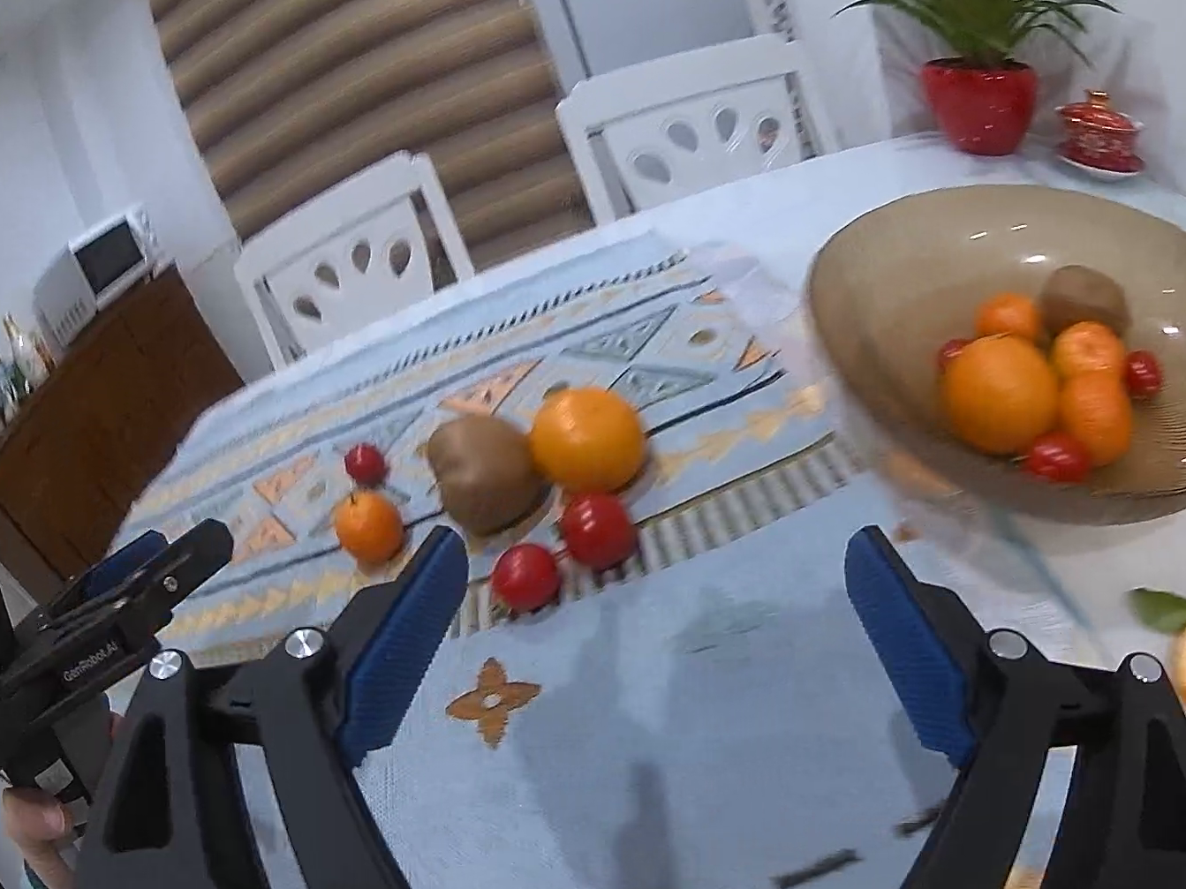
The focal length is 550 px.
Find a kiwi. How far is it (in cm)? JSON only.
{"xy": [483, 475], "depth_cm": 25.0}
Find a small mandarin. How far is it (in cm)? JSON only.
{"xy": [368, 526], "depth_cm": 26.0}
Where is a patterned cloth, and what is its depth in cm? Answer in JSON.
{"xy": [653, 734], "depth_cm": 16.8}
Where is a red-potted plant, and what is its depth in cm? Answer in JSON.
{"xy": [980, 102], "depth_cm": 48.4}
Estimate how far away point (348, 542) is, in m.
0.259
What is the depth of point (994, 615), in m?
0.159
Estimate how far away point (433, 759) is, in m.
0.174
